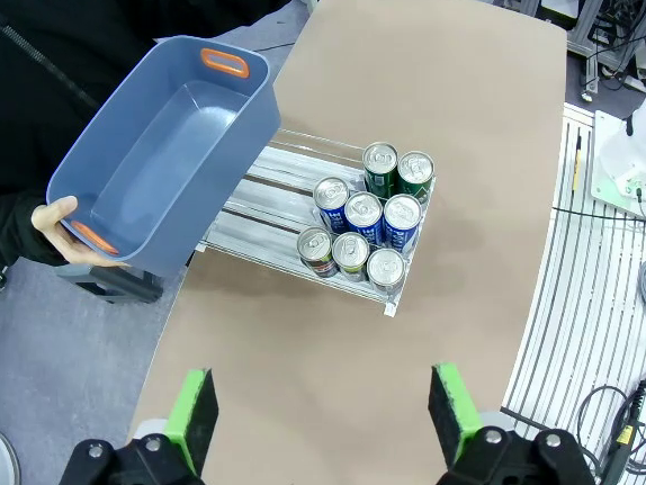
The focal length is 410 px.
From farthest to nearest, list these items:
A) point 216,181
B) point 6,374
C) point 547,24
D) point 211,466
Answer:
point 6,374
point 547,24
point 211,466
point 216,181

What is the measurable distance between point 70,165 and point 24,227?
122 mm

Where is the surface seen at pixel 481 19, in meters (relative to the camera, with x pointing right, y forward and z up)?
(0.361, 0.783, 0.511)

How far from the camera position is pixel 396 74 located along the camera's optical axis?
767 mm

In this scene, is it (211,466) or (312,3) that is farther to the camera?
(312,3)

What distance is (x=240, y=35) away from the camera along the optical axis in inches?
80.06

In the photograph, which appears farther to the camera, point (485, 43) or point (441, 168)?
point (485, 43)

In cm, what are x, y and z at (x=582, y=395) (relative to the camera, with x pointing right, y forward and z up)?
(52.7, 66.3, -30.9)

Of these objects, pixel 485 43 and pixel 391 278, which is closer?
pixel 391 278

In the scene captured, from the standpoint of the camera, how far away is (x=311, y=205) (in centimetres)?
71.1

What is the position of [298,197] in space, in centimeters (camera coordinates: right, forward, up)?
(-4.3, 72.0, 8.0)

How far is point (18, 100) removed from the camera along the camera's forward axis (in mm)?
445

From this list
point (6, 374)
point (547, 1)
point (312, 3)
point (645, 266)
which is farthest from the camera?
point (6, 374)

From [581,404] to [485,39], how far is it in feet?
2.617

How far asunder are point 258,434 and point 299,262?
0.303 meters

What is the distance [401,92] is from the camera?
0.753 metres

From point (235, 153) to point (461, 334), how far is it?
1.448ft

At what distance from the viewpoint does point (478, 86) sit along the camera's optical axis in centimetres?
73.5

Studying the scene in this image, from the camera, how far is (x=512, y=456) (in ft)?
0.314

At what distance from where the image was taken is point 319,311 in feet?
2.181

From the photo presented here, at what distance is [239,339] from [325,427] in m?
0.208

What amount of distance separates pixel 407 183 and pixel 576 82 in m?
1.784

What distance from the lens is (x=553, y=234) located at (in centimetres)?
76.4
